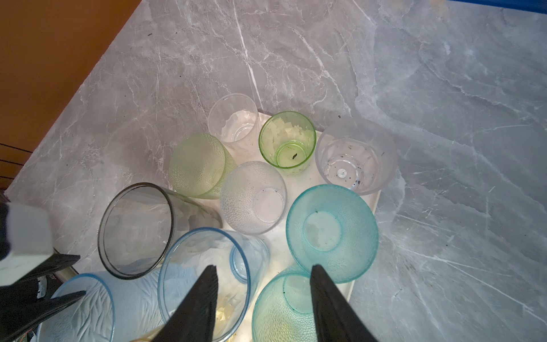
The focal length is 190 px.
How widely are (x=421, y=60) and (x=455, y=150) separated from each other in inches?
6.05

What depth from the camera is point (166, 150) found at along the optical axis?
1.237 feet

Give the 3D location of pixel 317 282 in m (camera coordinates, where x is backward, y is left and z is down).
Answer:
(-0.082, -0.022, 0.047)

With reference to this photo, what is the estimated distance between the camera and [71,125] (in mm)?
454

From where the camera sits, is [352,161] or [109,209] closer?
[109,209]

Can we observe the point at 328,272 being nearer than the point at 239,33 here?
Yes

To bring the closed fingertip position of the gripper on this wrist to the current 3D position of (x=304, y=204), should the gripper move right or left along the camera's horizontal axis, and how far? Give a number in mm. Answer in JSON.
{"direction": "right", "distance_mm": 36}

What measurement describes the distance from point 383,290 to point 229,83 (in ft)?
1.34

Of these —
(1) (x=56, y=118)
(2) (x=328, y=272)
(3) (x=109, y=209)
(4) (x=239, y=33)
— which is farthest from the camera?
(1) (x=56, y=118)

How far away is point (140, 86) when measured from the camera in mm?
441

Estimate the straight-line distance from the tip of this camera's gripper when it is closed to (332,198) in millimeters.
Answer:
107

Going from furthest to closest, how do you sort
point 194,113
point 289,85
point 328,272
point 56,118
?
point 56,118, point 194,113, point 289,85, point 328,272

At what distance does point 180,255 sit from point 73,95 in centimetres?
58.0

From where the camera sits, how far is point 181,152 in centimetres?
24.4

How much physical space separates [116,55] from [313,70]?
0.50 meters

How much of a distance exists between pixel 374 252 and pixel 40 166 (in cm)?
67.2

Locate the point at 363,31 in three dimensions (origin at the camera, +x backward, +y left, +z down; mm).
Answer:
(-360, -182, -235)

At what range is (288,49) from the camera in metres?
0.38

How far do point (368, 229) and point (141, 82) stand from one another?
0.52 metres

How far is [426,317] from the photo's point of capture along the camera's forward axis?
232mm

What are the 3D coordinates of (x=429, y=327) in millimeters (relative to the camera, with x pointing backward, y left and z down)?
(-229, -194, 181)

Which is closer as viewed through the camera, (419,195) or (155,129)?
(419,195)

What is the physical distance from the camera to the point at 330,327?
0.07 metres

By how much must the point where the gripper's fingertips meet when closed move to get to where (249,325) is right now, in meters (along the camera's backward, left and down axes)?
(-0.168, 0.022, 0.155)

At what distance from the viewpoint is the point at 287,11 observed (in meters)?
0.41

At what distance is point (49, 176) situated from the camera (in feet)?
1.39

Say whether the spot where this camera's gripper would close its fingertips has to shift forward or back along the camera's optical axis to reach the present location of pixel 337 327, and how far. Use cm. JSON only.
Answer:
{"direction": "back", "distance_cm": 3.2}
